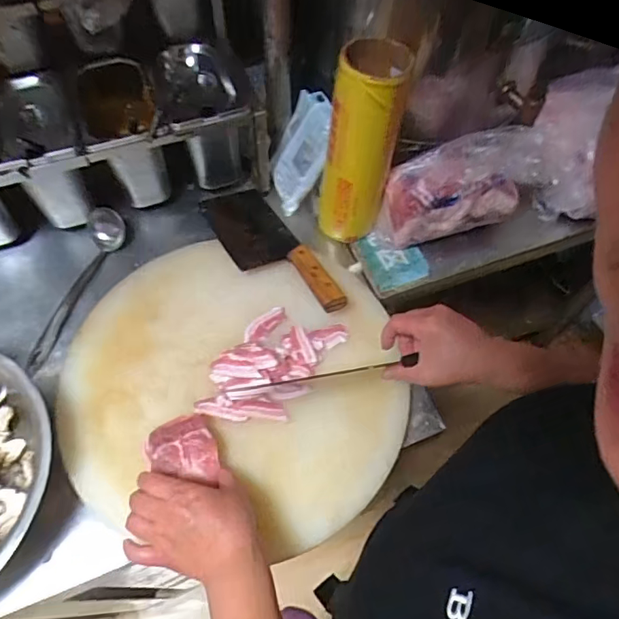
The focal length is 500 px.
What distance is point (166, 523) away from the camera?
457 mm

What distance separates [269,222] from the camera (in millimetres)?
758

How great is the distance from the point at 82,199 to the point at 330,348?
40.3 centimetres

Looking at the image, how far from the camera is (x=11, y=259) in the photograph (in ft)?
2.411

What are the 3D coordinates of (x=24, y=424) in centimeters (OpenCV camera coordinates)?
(-33.1, 13.3, 58.4)

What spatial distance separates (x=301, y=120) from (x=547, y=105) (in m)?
0.337

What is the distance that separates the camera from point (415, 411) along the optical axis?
0.628 meters

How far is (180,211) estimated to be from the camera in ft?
2.574

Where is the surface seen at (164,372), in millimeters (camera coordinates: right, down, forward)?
(-178, 78, 619)

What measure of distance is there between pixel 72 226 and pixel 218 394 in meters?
0.357

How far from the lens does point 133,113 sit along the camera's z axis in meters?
0.750

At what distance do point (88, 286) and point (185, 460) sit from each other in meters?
0.333

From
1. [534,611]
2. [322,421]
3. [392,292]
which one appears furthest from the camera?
[392,292]

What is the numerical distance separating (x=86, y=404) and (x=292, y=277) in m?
0.294

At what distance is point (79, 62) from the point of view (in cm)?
70.7

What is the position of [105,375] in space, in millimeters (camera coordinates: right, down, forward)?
(-247, 80, 609)

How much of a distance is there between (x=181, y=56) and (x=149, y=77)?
2.92 inches

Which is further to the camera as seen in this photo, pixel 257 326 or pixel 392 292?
pixel 392 292

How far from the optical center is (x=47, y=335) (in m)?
0.666

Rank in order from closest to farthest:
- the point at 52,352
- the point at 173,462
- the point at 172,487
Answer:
the point at 172,487
the point at 173,462
the point at 52,352

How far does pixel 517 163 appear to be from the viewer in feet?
2.189

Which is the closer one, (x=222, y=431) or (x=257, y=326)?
(x=222, y=431)

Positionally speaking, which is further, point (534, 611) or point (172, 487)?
point (172, 487)
